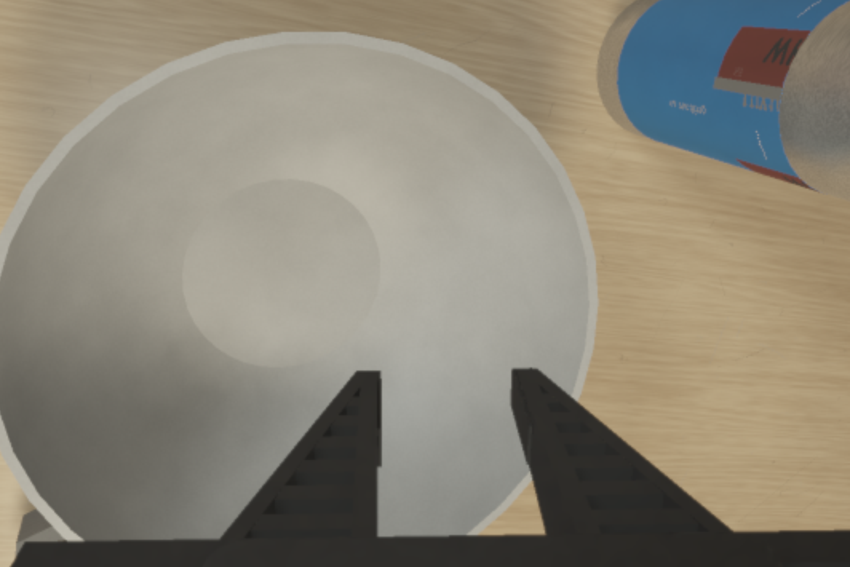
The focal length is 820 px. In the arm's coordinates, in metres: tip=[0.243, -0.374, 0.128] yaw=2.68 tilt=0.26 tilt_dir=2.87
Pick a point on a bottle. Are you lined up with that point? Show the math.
Bottle: at (841, 91)
Going straight down, the gripper lands at: (303, 188)
Gap right in the image ~ 0.115 m
Gap up in the image ~ 0.041 m
Image right, in the arm's axes = (cos(yaw), sin(yaw)) = (cos(2.68), sin(2.68)) = (-0.895, 0.445)
Image up, in the arm's axes = (-sin(yaw), cos(yaw)) = (-0.445, -0.895)
Move = gap right * image right + gap up * image up = 0.115 * (-0.895, 0.445) + 0.041 * (-0.445, -0.895) = (-0.121, 0.014) m
New position = tip + move = (0.243, -0.374) + (-0.121, 0.014) = (0.122, -0.360) m
Length of the move = sqrt((-0.121)**2 + 0.014**2) = 0.122 m
Lined up (within 0.02 m)? 0.122 >= 0.02, so no
